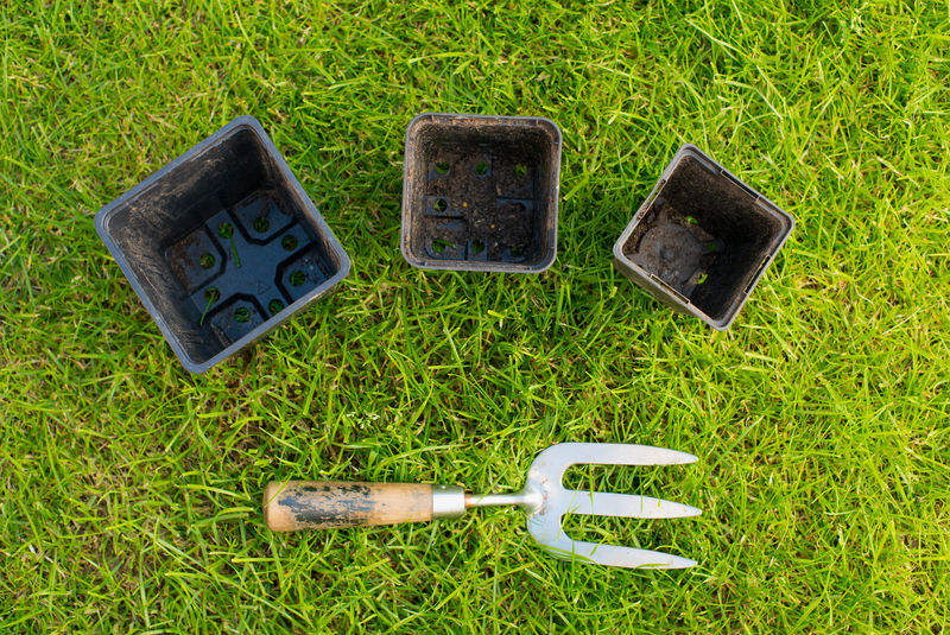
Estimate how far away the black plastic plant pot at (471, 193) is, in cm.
79.3
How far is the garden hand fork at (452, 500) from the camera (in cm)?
76.6
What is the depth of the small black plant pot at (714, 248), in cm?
77.6
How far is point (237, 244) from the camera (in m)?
0.777
